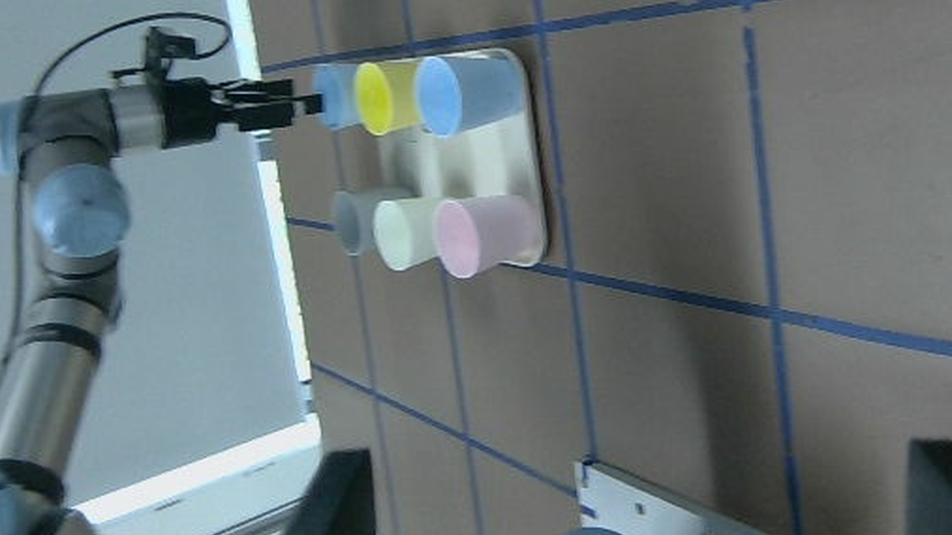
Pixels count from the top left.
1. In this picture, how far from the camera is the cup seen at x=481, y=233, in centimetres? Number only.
81.6
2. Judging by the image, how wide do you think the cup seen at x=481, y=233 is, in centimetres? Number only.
6.7
